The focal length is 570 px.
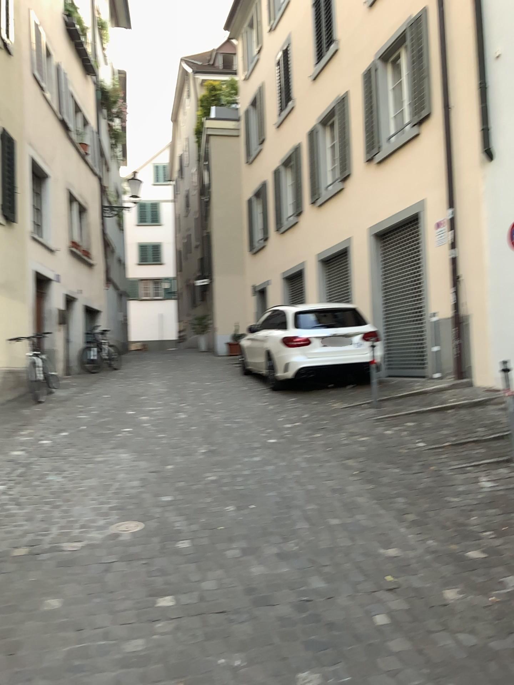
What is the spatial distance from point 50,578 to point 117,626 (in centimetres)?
60

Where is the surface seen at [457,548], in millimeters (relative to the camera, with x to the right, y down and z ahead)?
(1094, 1140, 3141)

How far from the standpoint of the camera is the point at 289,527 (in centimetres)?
347

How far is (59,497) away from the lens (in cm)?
400

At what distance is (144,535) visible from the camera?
3357 millimetres

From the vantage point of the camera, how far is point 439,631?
2.36m

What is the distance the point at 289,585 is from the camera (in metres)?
2.74

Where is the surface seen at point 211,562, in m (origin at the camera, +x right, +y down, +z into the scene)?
(-0.24, 1.16, 3.01)

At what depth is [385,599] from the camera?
261 centimetres

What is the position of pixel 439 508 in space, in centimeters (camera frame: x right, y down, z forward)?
(119, 110, 375)

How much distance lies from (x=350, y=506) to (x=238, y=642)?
168 centimetres

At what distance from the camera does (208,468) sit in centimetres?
472

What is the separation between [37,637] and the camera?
2361 mm

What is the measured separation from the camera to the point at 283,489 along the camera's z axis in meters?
4.18
